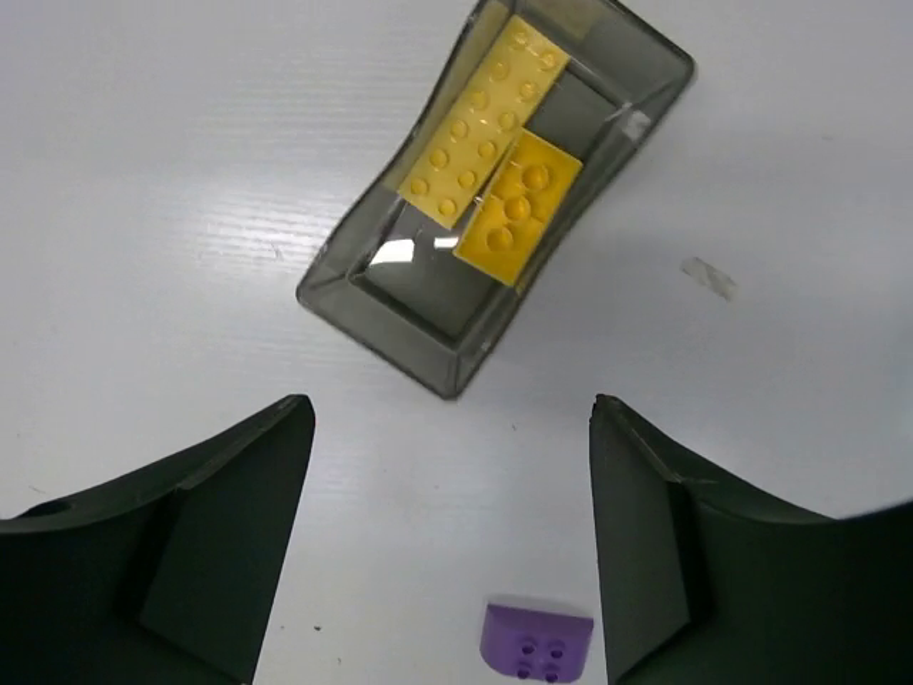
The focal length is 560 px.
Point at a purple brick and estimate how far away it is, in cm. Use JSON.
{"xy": [528, 645], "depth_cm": 31.0}
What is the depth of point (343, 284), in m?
0.243
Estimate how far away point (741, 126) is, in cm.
26.4
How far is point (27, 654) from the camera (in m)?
0.066
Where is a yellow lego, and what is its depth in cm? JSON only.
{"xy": [524, 63], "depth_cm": 25.1}
